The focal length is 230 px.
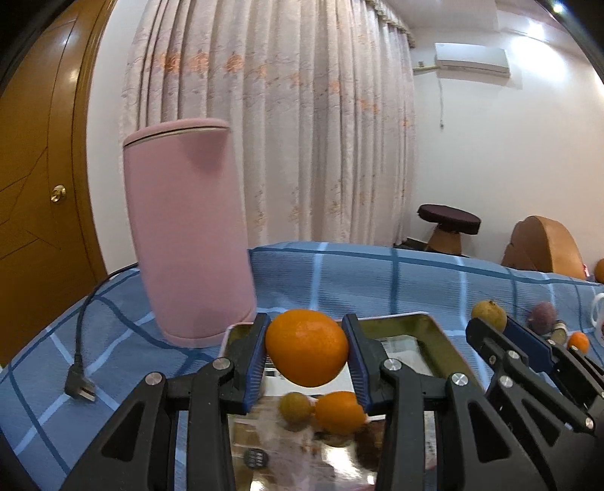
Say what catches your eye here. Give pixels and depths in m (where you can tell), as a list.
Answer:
- black plug (79,389)
- tall pink container (189,234): 0.186 m
- small yellow-brown fruit (295,407): 0.147 m
- pink tin tray (434,332): 0.194 m

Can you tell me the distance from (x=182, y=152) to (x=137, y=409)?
17.9cm

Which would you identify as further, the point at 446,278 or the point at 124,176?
the point at 446,278

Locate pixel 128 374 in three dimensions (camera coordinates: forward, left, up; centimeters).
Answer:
(16.9, 18.4, -11.9)

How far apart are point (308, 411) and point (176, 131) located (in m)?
0.241

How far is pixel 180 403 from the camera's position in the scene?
0.201 ft

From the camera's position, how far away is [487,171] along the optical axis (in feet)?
5.465

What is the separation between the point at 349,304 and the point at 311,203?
1065mm

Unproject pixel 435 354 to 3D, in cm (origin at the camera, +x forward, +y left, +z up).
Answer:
(18.8, -12.9, -9.2)

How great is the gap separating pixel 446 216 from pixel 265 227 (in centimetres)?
148.0

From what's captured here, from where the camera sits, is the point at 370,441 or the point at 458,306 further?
the point at 458,306

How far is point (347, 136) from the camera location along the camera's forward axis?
4.093 ft

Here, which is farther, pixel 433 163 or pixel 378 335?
pixel 433 163

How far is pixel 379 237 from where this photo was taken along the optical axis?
2010 millimetres

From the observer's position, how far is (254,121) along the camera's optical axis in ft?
2.832

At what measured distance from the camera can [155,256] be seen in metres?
0.184

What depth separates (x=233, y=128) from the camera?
769 millimetres

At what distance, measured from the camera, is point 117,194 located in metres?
0.625
